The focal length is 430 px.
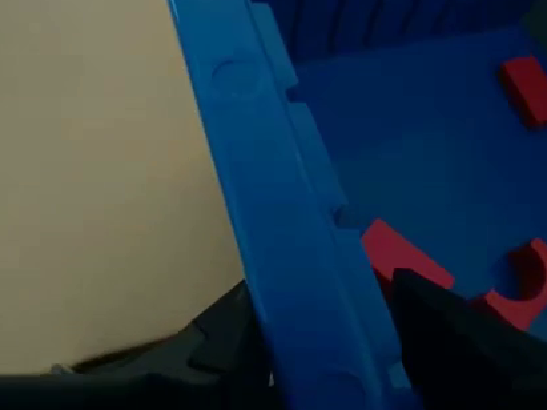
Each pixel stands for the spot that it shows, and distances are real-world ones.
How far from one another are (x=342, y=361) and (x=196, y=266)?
23.9 cm

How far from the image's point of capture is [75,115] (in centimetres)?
36.8

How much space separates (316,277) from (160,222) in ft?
0.834

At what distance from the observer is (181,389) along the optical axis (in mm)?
43

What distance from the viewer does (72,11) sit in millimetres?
426

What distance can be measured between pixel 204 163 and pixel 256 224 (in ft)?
0.871

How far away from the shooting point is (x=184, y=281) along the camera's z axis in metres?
0.303

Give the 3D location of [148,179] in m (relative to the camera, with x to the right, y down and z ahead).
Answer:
(-0.097, -0.020, 0.341)

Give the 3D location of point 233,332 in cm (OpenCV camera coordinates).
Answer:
(-0.6, 2.1, 7.0)

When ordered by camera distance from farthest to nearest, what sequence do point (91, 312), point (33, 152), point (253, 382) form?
point (33, 152) > point (91, 312) > point (253, 382)

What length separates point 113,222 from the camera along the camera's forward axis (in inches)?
12.71

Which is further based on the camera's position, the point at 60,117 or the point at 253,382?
the point at 60,117

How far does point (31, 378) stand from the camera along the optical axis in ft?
0.119

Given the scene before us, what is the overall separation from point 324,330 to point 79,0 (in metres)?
0.462

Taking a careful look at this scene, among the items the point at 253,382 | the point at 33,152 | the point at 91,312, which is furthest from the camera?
the point at 33,152

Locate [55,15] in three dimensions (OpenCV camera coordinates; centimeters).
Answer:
(-20.7, -18.1, 42.3)

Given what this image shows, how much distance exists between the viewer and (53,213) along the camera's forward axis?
1.070ft

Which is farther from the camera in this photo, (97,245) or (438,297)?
(97,245)

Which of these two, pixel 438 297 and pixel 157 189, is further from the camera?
pixel 157 189

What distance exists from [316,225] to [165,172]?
0.889 feet

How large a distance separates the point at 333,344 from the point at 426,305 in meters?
0.020

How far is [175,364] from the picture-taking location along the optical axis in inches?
2.40

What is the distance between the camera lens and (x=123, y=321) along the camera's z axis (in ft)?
0.951
